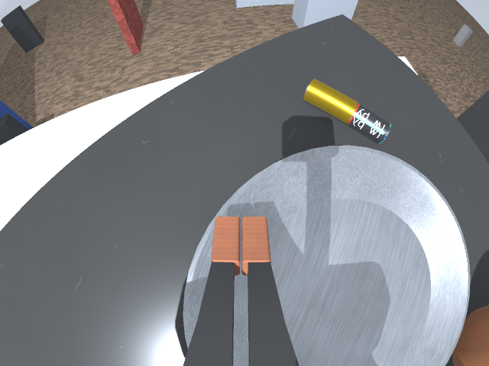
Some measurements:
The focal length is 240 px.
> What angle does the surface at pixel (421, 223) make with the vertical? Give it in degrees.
About 65 degrees.
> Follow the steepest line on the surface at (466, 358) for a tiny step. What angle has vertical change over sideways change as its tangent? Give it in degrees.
About 76 degrees.
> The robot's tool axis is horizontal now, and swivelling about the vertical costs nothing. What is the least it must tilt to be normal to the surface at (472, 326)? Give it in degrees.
About 15 degrees.
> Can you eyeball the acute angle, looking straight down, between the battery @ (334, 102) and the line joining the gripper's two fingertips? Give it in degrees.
About 32 degrees.
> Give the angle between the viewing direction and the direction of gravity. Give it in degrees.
About 18 degrees.
